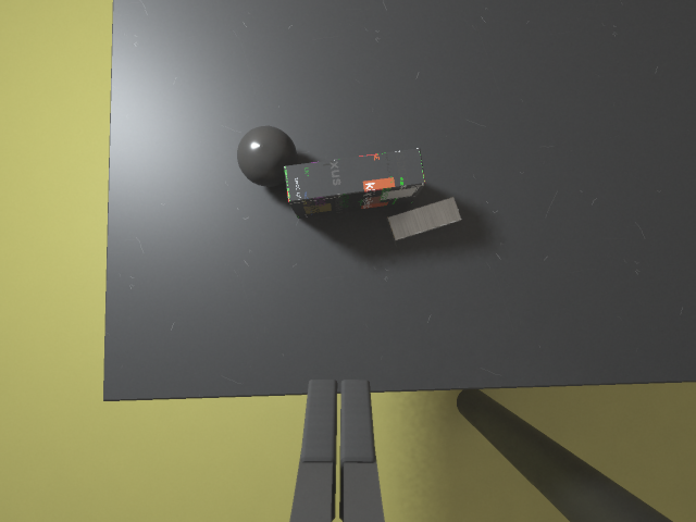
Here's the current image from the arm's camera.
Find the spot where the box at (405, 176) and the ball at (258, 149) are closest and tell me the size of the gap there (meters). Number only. 0.004
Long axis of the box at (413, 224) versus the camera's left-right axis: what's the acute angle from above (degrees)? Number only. 17
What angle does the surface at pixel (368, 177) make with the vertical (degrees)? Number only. 90
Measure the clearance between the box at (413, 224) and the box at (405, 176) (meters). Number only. 0.008
